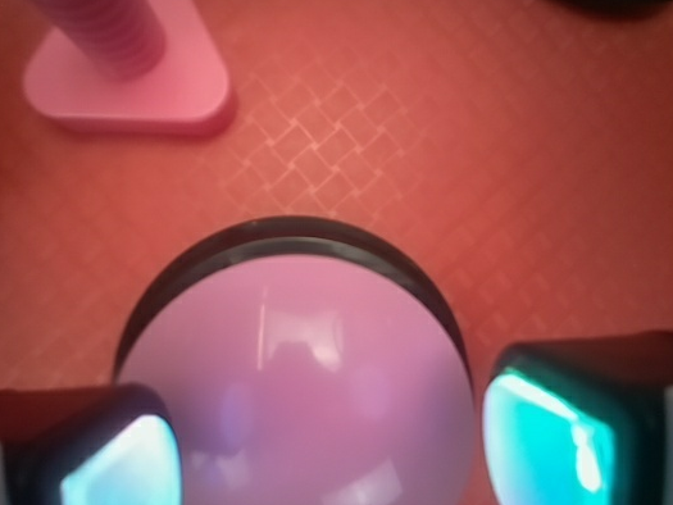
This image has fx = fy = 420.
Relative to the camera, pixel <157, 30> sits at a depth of 89 millimeters.
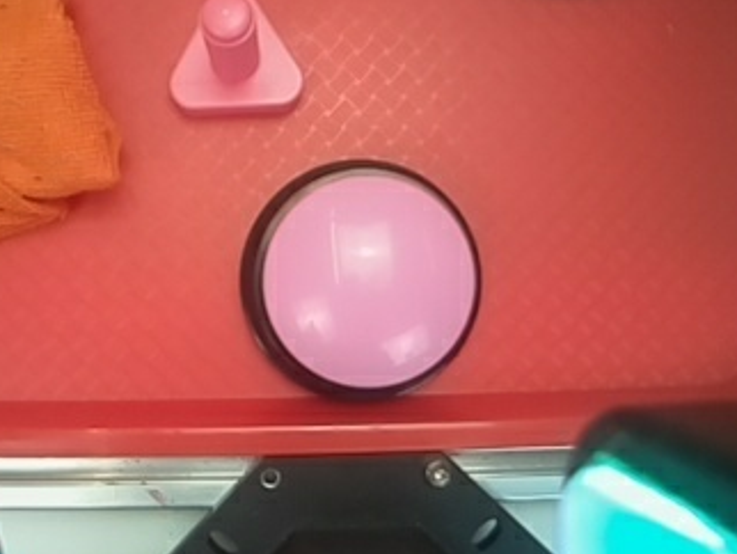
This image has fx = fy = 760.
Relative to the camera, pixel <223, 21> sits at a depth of 223 millimeters.
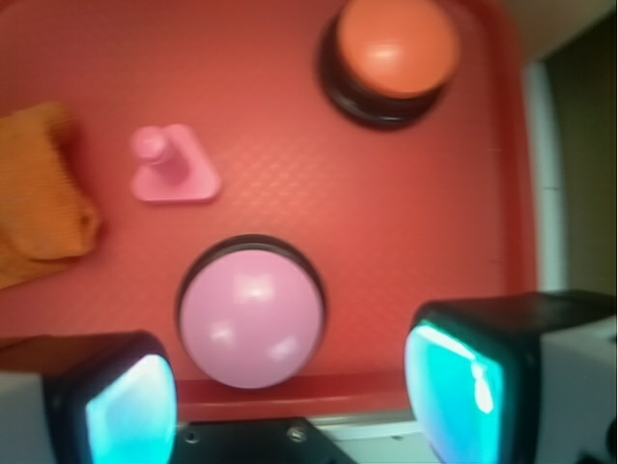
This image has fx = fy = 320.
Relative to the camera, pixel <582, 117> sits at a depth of 206 millimeters.
